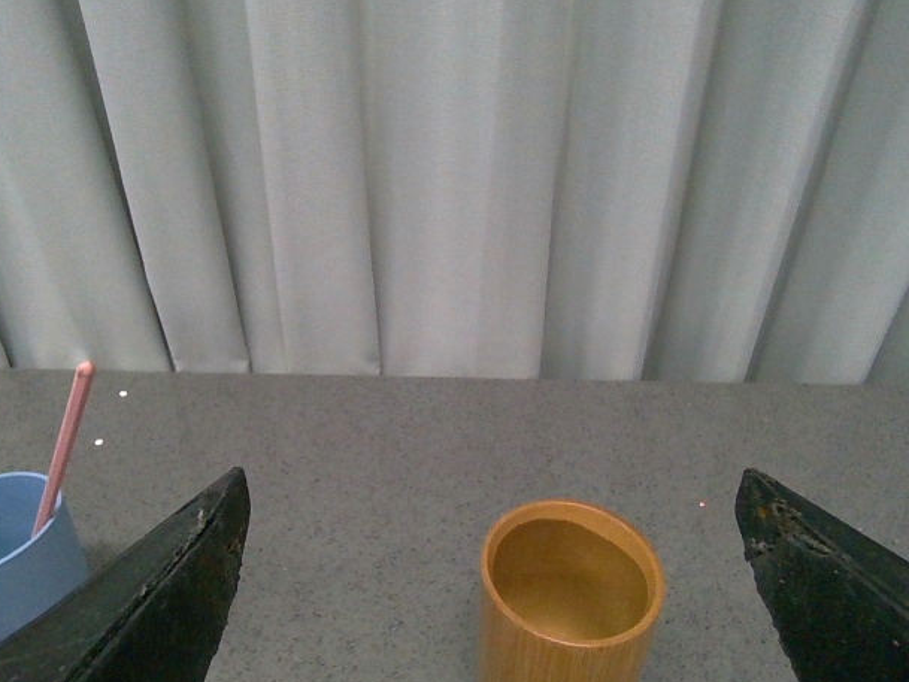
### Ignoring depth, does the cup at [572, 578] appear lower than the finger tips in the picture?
Yes.

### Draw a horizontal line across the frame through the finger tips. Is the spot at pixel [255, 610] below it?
Yes.

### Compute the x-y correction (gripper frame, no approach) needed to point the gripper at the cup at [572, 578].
Right by 68 mm; down by 198 mm.

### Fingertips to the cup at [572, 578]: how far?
253 mm.

